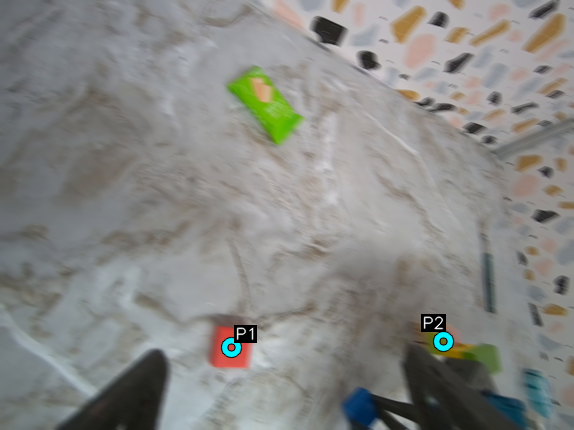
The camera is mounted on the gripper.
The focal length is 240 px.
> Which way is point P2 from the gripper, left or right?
right
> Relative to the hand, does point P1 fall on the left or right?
left
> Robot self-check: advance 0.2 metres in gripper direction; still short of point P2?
no
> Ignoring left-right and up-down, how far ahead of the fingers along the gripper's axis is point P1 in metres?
~0.08 metres
